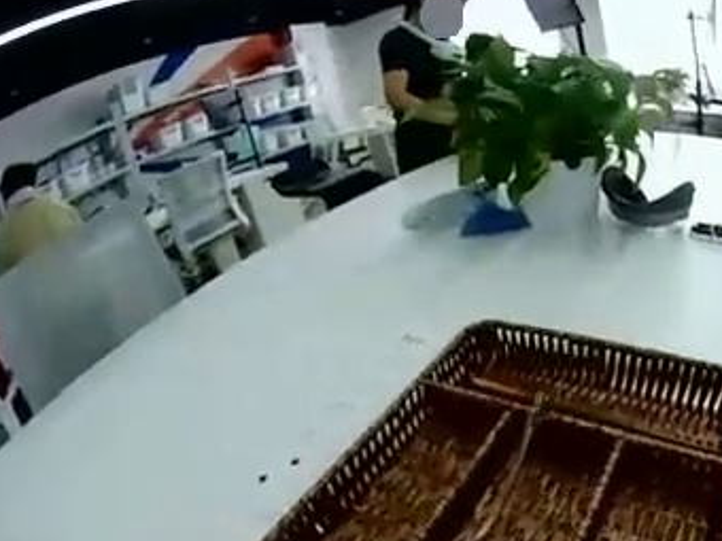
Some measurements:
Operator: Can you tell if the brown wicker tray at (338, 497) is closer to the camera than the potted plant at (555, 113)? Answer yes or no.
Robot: Yes
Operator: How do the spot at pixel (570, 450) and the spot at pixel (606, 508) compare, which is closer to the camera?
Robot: The spot at pixel (606, 508)
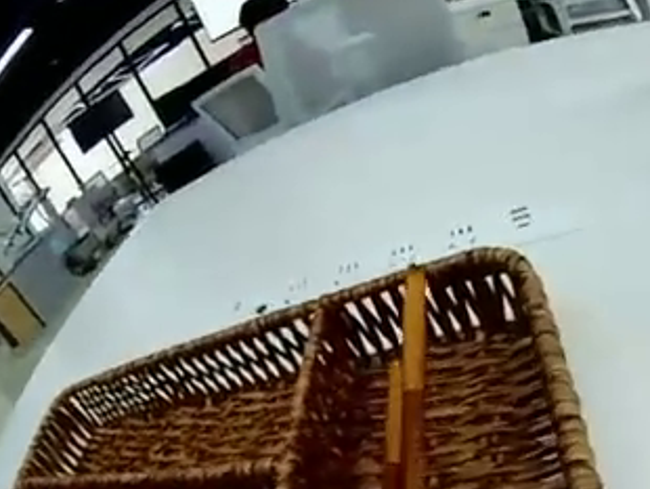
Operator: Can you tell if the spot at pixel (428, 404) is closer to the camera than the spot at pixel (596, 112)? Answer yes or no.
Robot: Yes
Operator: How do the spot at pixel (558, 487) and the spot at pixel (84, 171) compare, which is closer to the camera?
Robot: The spot at pixel (558, 487)
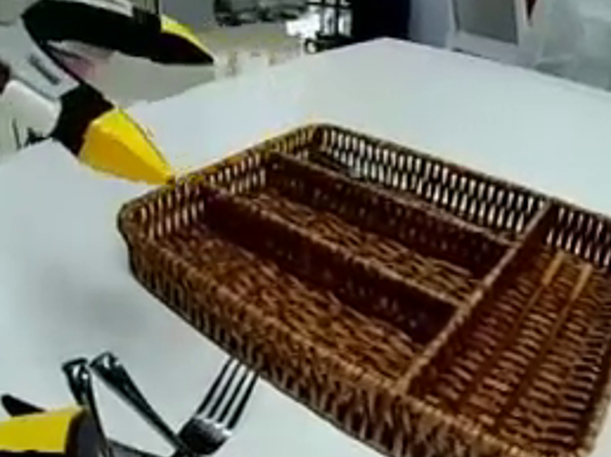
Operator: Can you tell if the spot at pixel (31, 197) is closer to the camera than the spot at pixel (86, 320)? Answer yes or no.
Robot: No
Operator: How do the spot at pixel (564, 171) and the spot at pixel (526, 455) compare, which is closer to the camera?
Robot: The spot at pixel (526, 455)
